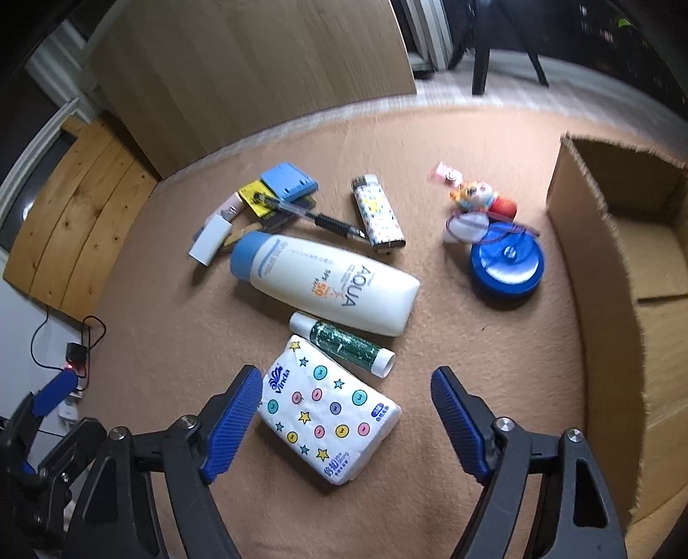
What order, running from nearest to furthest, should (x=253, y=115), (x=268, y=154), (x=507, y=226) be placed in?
1. (x=507, y=226)
2. (x=268, y=154)
3. (x=253, y=115)

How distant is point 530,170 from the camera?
6.50 inches

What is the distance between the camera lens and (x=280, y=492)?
14.0 centimetres

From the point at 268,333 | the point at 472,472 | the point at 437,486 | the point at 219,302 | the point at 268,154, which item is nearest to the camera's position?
the point at 472,472

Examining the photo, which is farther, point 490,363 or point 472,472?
point 490,363

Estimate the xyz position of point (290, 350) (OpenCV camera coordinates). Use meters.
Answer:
(-0.032, 0.030, 0.148)

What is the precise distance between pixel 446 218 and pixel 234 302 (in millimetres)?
183

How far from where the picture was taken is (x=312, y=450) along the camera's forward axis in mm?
120

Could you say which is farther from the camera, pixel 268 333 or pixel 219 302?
pixel 219 302

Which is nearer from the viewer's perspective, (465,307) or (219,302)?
(465,307)

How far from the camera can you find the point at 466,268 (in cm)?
15.7

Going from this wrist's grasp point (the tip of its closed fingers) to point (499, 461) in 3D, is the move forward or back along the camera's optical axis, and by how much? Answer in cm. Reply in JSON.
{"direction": "back", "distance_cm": 7.5}

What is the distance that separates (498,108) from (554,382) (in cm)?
28.6

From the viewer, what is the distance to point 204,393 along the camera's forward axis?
0.19m

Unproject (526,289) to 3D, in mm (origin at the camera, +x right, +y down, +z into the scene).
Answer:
(104, -5, 127)

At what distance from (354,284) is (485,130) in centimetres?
21.2

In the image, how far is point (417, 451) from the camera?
12.7cm

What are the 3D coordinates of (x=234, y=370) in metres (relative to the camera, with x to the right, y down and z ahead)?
(-0.087, 0.056, 0.189)

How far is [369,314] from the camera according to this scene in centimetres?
14.7

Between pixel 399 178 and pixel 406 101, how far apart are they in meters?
0.16

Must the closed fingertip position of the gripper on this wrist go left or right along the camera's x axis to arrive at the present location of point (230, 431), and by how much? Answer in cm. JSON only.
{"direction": "left", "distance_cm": 4.0}

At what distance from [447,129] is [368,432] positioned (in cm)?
26.9

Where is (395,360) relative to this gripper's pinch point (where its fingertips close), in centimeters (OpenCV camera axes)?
(2.9, 0.0, 2.3)

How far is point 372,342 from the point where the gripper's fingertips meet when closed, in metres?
0.04

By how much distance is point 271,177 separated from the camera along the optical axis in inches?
10.06

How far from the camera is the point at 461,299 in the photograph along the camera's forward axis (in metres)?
0.15

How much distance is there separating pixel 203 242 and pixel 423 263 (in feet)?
0.63
